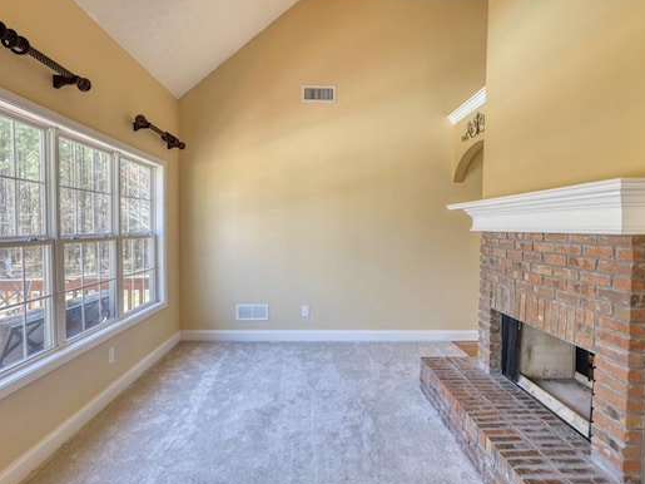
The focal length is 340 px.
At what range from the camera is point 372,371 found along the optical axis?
3375mm

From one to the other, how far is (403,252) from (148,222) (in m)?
2.98

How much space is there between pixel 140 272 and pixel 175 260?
0.64m

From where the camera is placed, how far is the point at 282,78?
405 cm

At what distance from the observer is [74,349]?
2.35 m

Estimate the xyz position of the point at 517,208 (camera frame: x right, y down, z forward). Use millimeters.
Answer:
(1254, -216, 2183)

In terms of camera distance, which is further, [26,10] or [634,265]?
[26,10]

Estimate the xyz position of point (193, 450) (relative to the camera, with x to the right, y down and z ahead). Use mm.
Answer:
(-820, 1320, 2163)

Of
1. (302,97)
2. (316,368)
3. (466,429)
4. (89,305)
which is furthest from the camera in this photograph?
(302,97)

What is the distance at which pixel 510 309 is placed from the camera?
2.45 m

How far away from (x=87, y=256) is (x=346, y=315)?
2.81m

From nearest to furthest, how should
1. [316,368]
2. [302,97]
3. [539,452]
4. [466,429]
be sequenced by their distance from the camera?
[539,452] < [466,429] < [316,368] < [302,97]

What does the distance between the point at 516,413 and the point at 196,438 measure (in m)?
2.07

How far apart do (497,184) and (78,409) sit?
345 centimetres

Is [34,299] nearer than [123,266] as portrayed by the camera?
Yes

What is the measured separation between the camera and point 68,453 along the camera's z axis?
2.12m

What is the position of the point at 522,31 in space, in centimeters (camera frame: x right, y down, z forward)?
(135, -142, 227)

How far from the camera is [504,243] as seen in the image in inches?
97.6

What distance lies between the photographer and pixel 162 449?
7.10 ft

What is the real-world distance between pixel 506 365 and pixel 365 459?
4.42 ft

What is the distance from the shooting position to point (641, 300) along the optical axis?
1.49 m

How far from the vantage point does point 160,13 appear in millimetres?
2774
